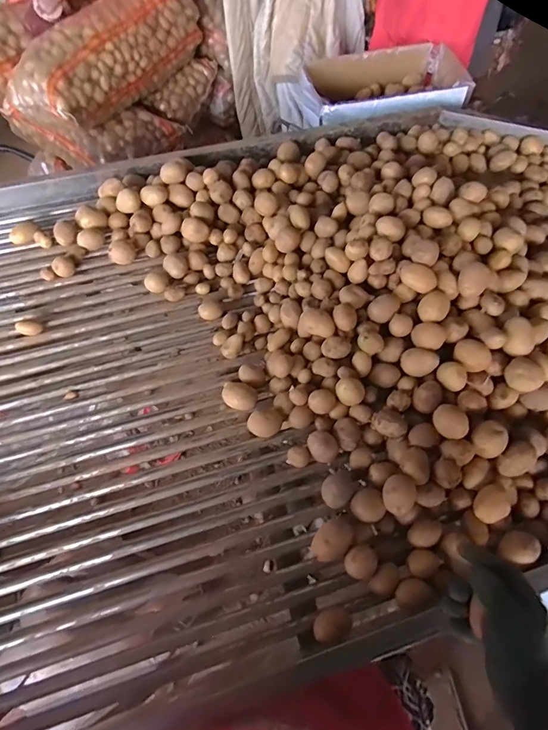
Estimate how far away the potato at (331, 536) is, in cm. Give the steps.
Edges: (346, 519), (318, 561)
Actual size ≈ 6.6 cm
Apparent size = √((346 - 318)² + (561 - 519)²) = 50 px
Focal length ≈ 400 px
Depth = focal length × actual size / apparent size = 400 × 6.6 / 50 = 52.8 cm
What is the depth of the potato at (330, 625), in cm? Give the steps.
Edges: (312, 625), (351, 625)
Actual size ≈ 4.9 cm
Apparent size = 351 - 312 = 39 px
Depth = focal length × actual size / apparent size = 400 × 4.9 / 39 = 50.3 cm
